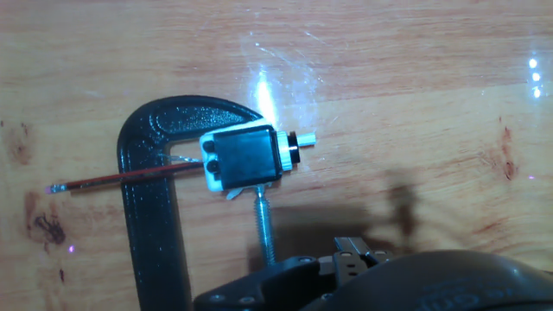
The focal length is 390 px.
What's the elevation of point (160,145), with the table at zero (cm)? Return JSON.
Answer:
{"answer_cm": 1.7}
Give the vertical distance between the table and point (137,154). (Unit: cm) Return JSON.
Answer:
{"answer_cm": 1.6}
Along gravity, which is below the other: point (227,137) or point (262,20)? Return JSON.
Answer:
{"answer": "point (262,20)"}
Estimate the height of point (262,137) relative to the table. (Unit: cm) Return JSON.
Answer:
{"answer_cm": 8.2}
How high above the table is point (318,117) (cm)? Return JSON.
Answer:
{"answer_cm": 0.0}
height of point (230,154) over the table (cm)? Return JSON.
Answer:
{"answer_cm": 8.5}
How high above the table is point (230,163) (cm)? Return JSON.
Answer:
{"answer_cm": 8.5}
